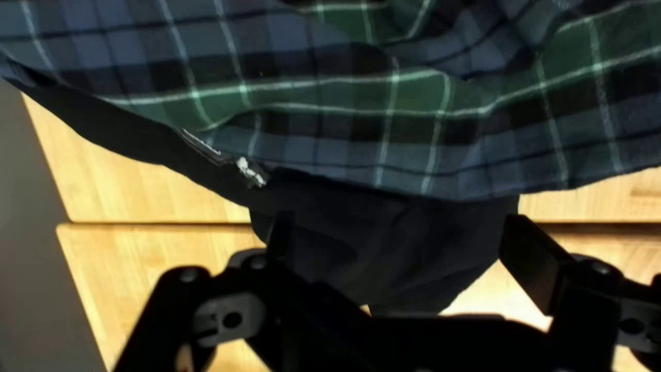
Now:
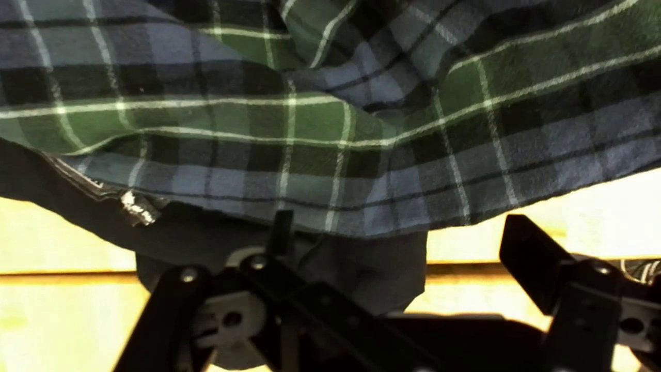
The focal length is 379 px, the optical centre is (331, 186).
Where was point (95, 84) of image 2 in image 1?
[222, 71]
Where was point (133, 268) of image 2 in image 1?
[247, 221]
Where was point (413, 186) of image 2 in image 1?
[508, 150]
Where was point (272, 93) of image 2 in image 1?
[377, 71]
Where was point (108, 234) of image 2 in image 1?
[227, 193]
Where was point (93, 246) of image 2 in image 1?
[214, 202]
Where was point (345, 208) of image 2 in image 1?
[441, 174]
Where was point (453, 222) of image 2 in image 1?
[549, 186]
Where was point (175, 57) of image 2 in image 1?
[290, 44]
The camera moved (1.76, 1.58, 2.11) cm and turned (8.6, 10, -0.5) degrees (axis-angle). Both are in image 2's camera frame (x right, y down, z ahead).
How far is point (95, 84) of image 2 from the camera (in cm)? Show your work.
Same point in image 1: (222, 71)
Lens distortion: small
With the camera's turn undone = (222, 71) rotated by (-8.6, -10, 0.5) degrees = (152, 124)
Shift in x = 152 - 95 = 57 px
Pixels from centre = 152 - 331 = -179 px
Depth = (focal length * move right - pixels from centre * move ahead) / shift = (379 * 1.76 - (-179) * 2.11) / 57 = (667.04 - (-377.69)) / 57 = 1044.73 / 57 = 18.3 cm
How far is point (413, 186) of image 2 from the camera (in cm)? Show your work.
Same point in image 1: (508, 150)
Lens distortion: small
With the camera's turn undone = (508, 150) rotated by (-8.6, -10, 0.5) degrees = (432, 209)
Shift in y = 209 - 186 = 23 px
Pixels from centre = 209 - 186 = 23 px
Depth = (focal length * move down - pixels from centre * move ahead) / shift = (379 * 1.58 - 23 * 2.11) / 23 = (598.82 - 48.53) / 23 = 550.29 / 23 = 23.9 cm
